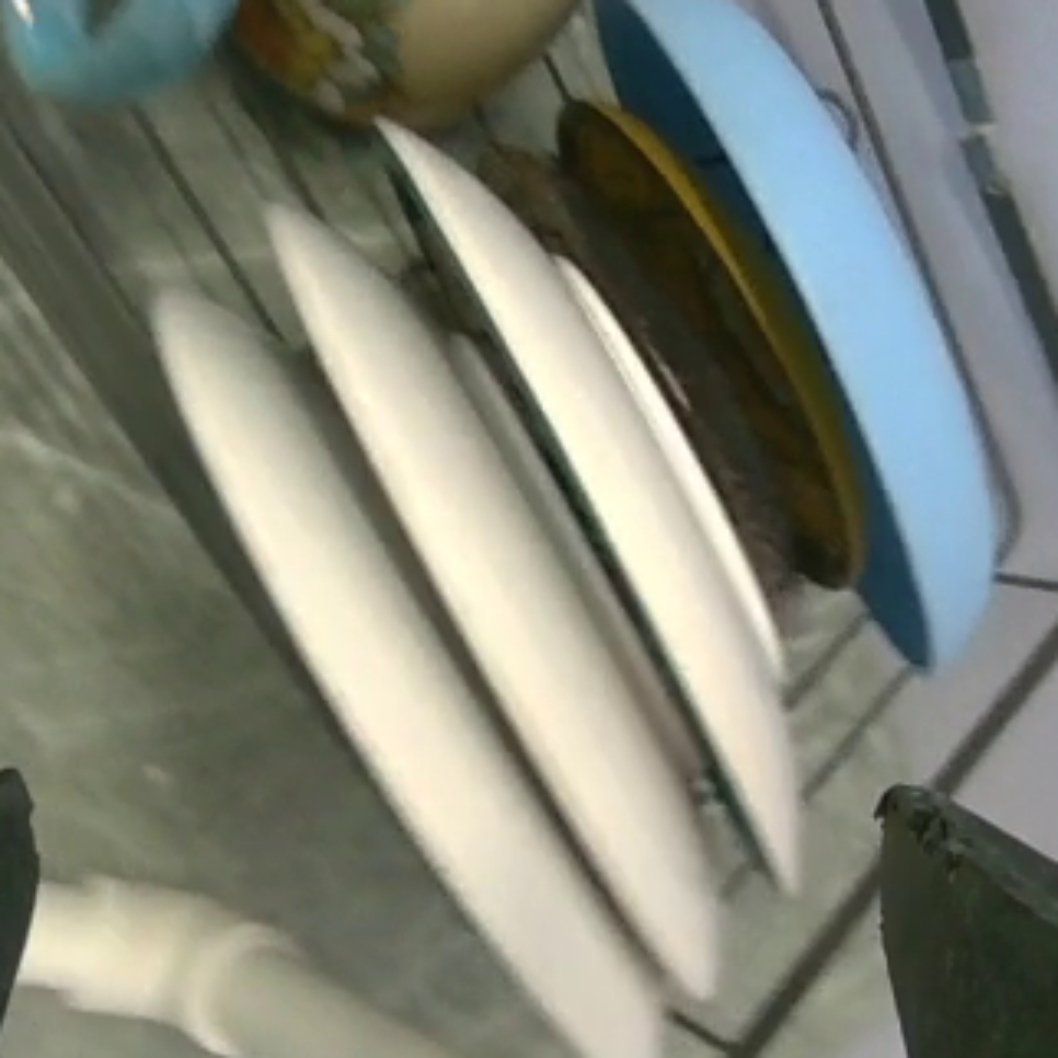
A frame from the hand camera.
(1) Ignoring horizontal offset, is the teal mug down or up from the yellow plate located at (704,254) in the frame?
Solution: up
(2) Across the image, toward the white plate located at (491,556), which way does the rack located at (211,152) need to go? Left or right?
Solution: right
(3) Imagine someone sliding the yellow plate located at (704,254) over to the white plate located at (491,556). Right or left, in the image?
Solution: left
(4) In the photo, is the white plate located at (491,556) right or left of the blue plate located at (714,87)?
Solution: left
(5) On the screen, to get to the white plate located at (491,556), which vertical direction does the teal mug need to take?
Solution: down
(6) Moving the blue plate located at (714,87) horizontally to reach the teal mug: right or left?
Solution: left
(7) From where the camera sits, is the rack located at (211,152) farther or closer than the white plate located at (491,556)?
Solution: farther
